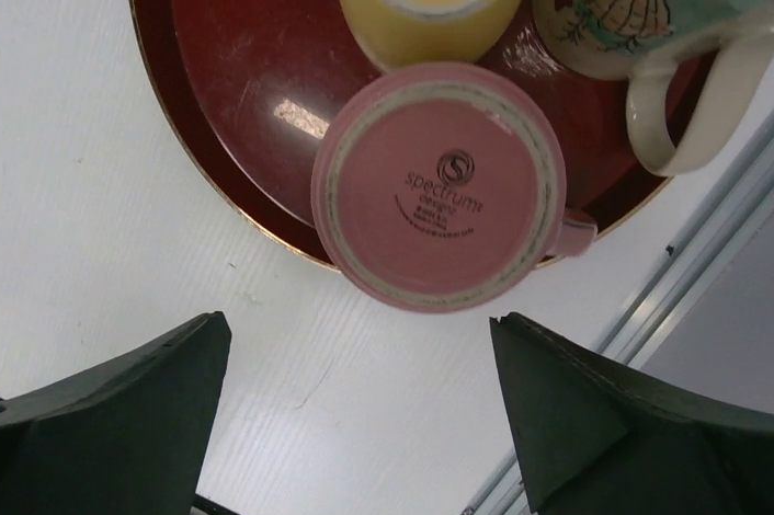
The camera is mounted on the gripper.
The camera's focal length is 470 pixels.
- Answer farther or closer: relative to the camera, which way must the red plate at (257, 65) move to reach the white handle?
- closer
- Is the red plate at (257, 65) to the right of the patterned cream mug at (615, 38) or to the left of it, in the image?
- left
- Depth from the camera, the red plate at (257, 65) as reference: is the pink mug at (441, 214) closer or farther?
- closer
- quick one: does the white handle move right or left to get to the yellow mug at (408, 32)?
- left
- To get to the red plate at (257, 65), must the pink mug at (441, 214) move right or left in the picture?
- left
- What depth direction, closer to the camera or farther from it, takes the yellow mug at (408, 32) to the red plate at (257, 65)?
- farther
